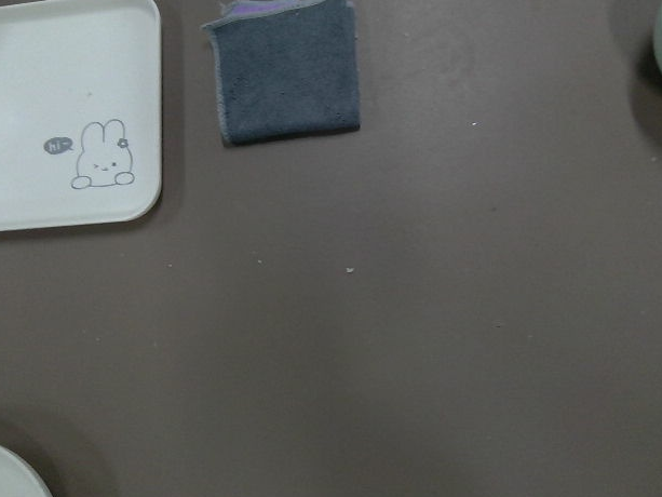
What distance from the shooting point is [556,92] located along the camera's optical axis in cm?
41.3

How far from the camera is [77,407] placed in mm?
426

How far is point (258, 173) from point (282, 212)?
1.63 inches

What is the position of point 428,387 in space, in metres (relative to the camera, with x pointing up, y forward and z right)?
(-0.109, 0.390, 0.076)

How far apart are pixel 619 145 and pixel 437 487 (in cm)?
30.7

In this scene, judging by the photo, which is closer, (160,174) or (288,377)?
(288,377)

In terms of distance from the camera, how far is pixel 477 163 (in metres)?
0.413

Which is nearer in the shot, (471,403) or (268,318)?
(471,403)

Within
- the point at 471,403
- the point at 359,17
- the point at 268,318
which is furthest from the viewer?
the point at 359,17

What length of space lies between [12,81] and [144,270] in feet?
0.763

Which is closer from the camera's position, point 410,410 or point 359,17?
point 410,410

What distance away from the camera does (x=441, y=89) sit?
0.427 m

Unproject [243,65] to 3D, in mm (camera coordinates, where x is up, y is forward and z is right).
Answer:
(162, 443, -77)

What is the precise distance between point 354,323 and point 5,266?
320 millimetres

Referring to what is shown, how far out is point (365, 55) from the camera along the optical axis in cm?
44.0

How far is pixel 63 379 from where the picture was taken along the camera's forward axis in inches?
16.98

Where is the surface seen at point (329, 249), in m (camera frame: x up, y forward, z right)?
(0.000, 0.419, -0.001)

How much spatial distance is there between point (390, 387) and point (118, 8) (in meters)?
0.429

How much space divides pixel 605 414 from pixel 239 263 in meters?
0.310

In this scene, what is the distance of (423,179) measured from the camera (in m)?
0.417

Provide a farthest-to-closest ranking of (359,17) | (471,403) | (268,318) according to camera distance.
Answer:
(359,17)
(268,318)
(471,403)

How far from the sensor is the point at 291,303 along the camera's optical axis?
16.37 inches

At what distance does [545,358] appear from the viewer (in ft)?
1.255
